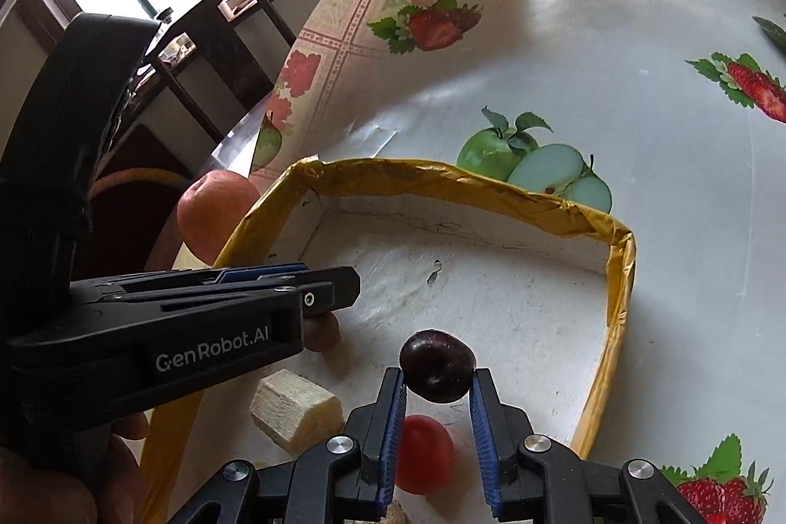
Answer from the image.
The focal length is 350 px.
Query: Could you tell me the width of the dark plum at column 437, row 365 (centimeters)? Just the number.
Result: 2.6
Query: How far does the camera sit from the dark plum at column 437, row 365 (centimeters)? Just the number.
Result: 11.6
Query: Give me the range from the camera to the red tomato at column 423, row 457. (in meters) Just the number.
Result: 0.115
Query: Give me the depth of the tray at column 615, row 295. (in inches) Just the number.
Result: 4.5
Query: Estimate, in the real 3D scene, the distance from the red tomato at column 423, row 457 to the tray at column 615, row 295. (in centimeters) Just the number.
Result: 9.1
